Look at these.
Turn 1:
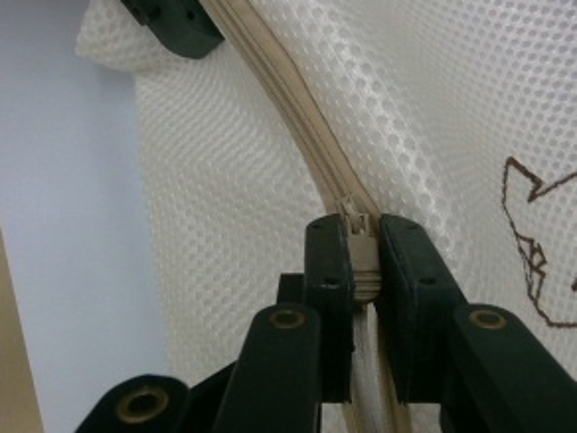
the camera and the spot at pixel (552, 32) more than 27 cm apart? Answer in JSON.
{"answer": false}

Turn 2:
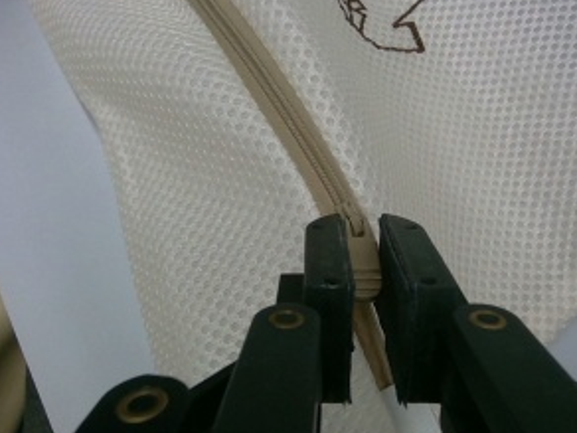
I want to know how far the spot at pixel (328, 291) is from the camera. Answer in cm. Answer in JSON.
{"answer_cm": 7.6}

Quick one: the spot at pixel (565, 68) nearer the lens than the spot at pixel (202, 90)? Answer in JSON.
{"answer": false}

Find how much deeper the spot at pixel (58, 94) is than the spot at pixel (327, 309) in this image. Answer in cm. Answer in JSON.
{"answer_cm": 14.2}

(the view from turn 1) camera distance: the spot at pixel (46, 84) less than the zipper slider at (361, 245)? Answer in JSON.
{"answer": false}

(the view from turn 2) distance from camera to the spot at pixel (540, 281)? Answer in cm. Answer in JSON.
{"answer_cm": 14.9}

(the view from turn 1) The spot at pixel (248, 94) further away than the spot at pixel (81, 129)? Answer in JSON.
{"answer": false}

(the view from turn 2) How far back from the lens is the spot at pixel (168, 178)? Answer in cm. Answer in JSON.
{"answer_cm": 15.9}

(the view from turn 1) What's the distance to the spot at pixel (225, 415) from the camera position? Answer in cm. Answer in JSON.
{"answer_cm": 5.1}

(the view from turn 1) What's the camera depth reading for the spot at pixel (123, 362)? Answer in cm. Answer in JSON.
{"answer_cm": 17.9}

